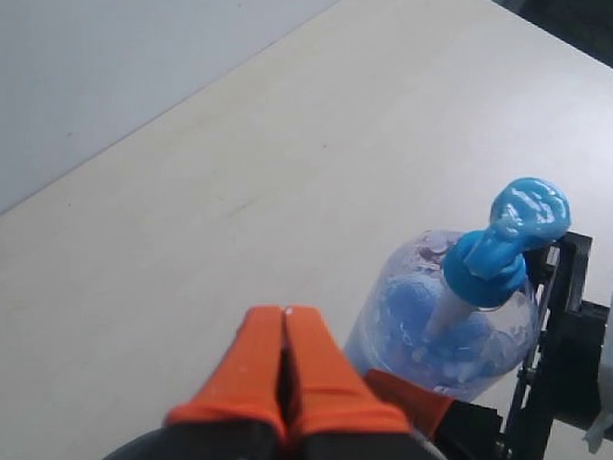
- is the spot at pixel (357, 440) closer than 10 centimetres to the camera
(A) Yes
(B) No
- (A)
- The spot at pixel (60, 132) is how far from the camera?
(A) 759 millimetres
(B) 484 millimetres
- (B)
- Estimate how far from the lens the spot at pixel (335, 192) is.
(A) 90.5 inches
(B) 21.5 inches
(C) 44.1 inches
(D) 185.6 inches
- (B)
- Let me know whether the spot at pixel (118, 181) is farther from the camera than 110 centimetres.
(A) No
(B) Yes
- (A)
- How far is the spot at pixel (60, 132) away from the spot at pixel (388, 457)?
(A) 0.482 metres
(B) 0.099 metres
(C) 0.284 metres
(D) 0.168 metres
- (A)
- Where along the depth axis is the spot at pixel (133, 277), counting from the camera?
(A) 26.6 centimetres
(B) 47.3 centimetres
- (B)
